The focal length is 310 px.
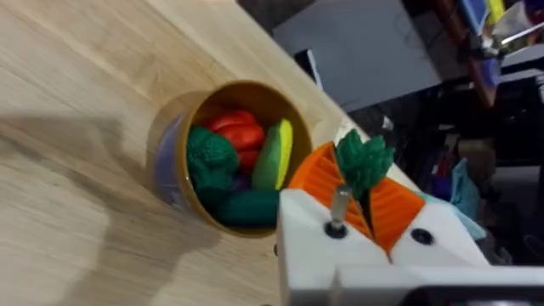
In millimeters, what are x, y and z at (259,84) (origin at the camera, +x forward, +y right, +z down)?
(278, -9, -64)

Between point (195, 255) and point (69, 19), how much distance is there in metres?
0.25

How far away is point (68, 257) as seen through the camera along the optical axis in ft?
0.84

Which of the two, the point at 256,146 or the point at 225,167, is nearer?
the point at 225,167

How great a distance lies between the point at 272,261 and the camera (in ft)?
1.28

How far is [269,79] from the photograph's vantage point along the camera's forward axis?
0.42 metres

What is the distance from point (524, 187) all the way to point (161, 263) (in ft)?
10.29

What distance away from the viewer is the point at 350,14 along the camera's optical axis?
1.31m

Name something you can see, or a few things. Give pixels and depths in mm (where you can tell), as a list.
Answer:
- bucket (217, 157): 247 mm
- vegetable (365, 161)

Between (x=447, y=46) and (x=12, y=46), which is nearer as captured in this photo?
(x=12, y=46)

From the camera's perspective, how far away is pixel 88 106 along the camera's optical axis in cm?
27.8

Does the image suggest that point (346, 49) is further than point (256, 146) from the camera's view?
Yes

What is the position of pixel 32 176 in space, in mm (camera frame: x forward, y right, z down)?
(248, -190, 16)

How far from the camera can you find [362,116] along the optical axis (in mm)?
1857

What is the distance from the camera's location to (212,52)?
365 millimetres

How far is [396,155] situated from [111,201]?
2.00 m

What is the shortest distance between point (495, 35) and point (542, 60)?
1004 mm

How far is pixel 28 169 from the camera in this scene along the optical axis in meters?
0.25
